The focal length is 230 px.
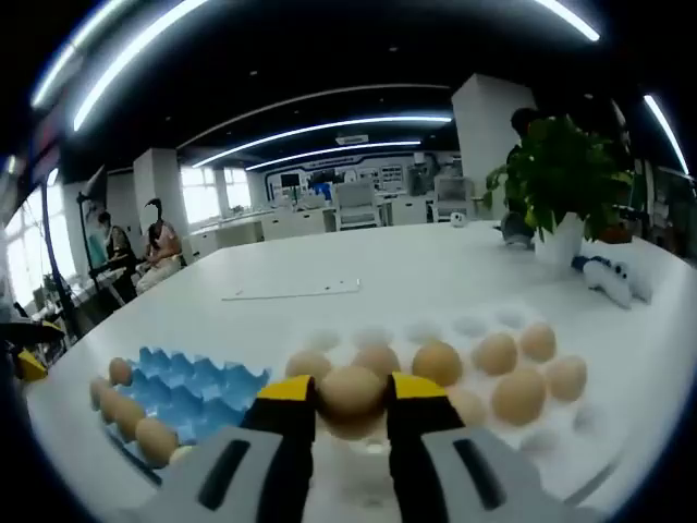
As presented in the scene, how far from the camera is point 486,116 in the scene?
2.031 meters

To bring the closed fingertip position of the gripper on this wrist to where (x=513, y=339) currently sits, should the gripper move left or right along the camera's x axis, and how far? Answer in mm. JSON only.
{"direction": "right", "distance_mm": 124}

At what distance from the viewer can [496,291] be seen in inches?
12.68

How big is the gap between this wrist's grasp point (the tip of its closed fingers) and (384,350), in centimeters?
4.2

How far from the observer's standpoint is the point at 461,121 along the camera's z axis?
8.960 ft

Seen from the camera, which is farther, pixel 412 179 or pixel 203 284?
pixel 412 179

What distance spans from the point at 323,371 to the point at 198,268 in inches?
31.40

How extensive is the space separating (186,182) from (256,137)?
6.392ft

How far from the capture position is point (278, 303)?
15.36 inches

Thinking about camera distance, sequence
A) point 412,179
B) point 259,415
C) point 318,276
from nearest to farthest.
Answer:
point 259,415 → point 318,276 → point 412,179

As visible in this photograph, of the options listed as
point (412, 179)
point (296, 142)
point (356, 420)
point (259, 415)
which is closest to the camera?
point (259, 415)

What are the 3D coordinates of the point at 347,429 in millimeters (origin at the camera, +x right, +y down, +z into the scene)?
(-2, 75, 88)

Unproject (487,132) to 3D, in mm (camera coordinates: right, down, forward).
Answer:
(1724, -1744, 2135)

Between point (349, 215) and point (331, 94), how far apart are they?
2.409 m

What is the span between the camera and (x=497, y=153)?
7.029ft

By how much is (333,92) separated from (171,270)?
3423mm

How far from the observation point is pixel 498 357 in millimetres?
144

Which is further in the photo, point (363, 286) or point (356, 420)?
point (363, 286)

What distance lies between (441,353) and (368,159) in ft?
19.694

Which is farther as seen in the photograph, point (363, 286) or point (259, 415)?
point (363, 286)

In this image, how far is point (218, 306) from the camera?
401 millimetres

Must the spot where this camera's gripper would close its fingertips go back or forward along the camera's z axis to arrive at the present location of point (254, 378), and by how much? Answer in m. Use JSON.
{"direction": "forward", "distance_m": 0.060}

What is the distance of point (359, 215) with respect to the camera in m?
2.444

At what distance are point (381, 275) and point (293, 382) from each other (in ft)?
1.235

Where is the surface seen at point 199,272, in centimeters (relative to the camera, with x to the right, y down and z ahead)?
(-52.7, 1.1, 67.1)

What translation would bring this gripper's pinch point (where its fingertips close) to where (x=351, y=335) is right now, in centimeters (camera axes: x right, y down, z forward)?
(-1.2, 2.7, 15.3)

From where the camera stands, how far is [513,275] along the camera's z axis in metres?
0.366
